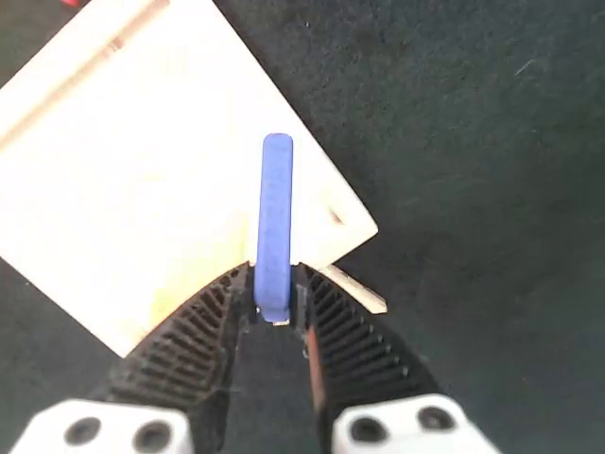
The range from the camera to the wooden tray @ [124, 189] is 0.165 m.
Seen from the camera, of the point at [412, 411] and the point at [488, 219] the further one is the point at [488, 219].
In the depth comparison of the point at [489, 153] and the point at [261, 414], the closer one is the point at [489, 153].
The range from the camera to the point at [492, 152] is 0.169 m.
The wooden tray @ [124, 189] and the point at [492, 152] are 0.144 m apart.
